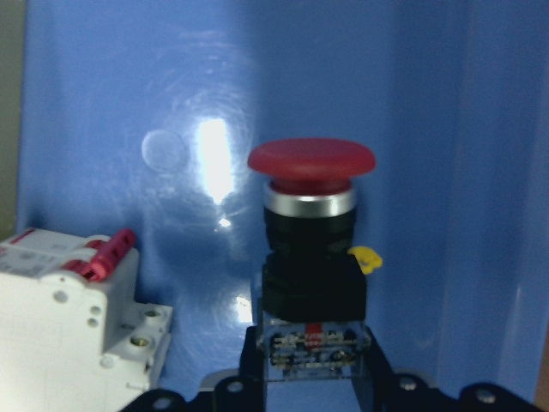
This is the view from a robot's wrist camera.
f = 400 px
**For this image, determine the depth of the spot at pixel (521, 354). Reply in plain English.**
The spot at pixel (521, 354) lies at roughly 15.9 centimetres from the camera.

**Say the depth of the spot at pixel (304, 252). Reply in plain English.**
Seen from the camera, the spot at pixel (304, 252) lies at a depth of 12.7 centimetres.

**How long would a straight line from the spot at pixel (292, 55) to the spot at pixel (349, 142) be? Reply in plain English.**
Going straight from the spot at pixel (292, 55) to the spot at pixel (349, 142) covers 3.6 centimetres.

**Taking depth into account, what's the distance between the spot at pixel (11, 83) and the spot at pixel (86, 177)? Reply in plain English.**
A straight line from the spot at pixel (11, 83) to the spot at pixel (86, 177) would be 3.8 centimetres long.

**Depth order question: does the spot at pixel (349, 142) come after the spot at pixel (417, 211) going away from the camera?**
no

